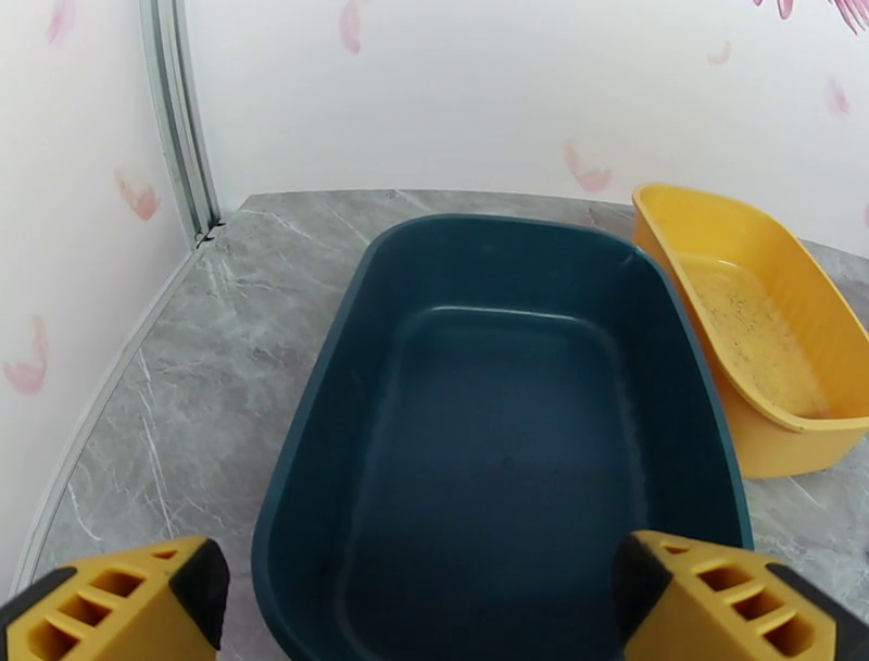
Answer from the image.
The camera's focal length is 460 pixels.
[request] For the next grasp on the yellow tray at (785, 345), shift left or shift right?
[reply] Relative to the end effector, the yellow tray at (785, 345) falls on the right.
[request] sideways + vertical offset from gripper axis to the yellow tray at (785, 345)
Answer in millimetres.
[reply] To center the yellow tray at (785, 345) on the tool axis, the gripper moves 281mm to the right and 41mm down.
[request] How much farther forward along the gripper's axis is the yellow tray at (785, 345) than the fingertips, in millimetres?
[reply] The fingertips would come level with the yellow tray at (785, 345) after a forward move of 174mm.
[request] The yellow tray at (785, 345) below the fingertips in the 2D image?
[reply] No.
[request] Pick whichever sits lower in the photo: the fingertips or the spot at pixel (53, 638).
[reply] The spot at pixel (53, 638) is lower in the photo.
